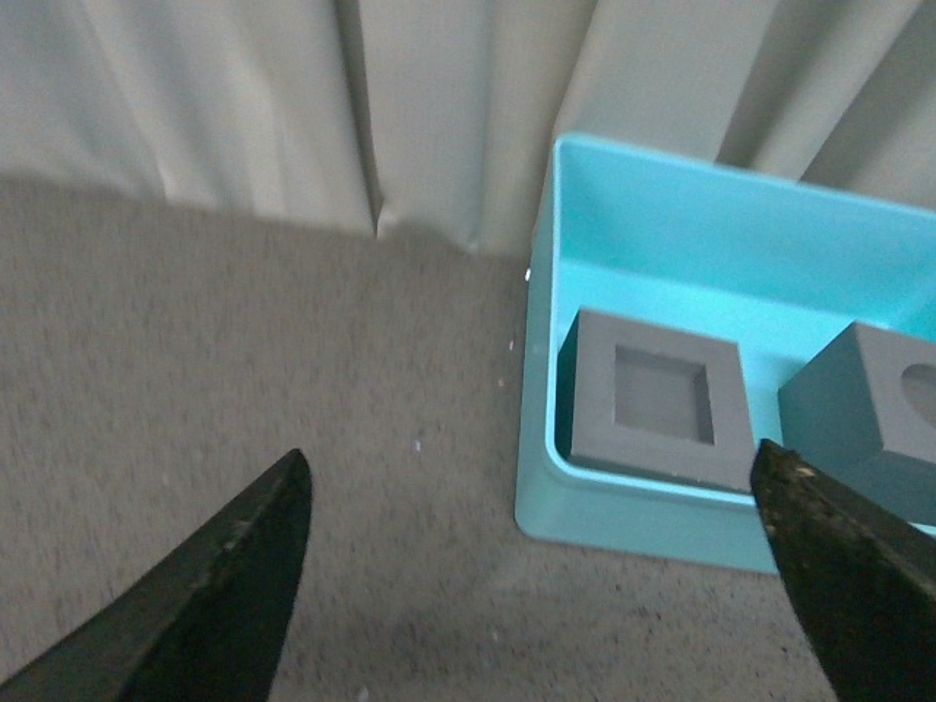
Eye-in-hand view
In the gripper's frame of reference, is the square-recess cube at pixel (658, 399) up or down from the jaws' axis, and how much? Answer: You'd move 0.103 metres down.
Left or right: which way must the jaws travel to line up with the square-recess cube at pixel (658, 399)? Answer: Right, I think.
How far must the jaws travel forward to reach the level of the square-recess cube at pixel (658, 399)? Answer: Around 0.173 metres forward.
